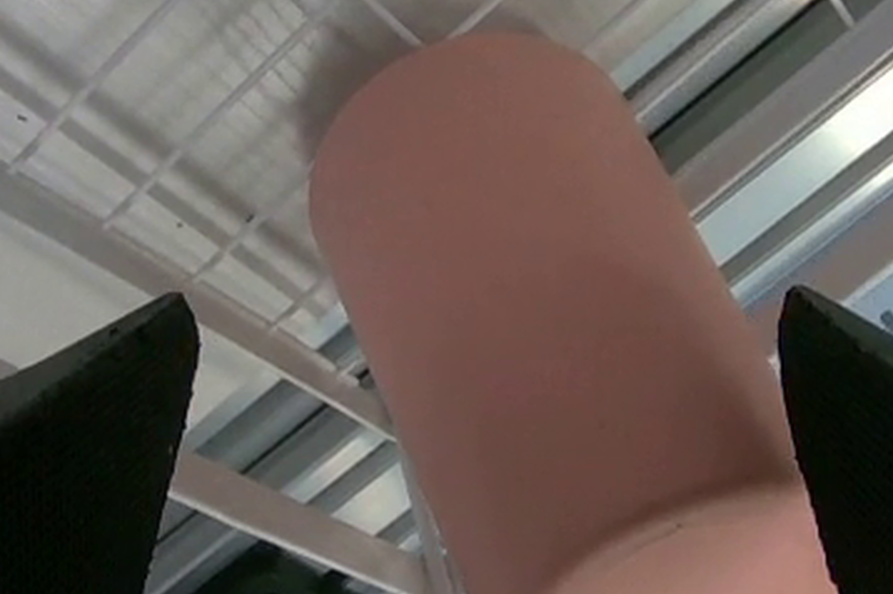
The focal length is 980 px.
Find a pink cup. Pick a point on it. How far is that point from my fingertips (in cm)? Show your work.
Where the fingertips would meet: at (479, 306), depth ≈ 14.9 cm
Pink cup: at (552, 380), depth ≈ 15.9 cm
Forward = object depth - fingertip depth = 15.9 - 14.9 = 1.0 cm
Right of the fingertips ≈ 1.2 cm
Down from the fingertips ≈ 1.3 cm
Distance = √(forward² + right² + down²) = √(1.0² + 1.2² + 1.3²) = 2.0 cm
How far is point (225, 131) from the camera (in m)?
0.25
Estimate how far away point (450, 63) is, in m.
0.22
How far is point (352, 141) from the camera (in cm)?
22.3
